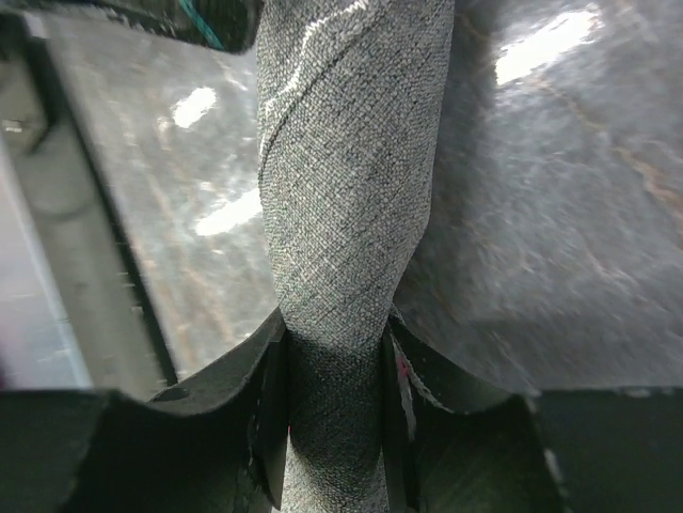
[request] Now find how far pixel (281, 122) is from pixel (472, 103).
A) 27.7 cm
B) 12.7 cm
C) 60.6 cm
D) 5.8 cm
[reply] D)
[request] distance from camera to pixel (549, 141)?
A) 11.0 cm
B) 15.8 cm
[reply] A)
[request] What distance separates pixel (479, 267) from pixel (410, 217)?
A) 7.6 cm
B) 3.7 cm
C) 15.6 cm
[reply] B)
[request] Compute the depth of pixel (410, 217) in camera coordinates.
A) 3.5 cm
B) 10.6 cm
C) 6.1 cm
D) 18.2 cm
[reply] B)
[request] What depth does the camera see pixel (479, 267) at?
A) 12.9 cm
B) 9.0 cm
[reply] A)
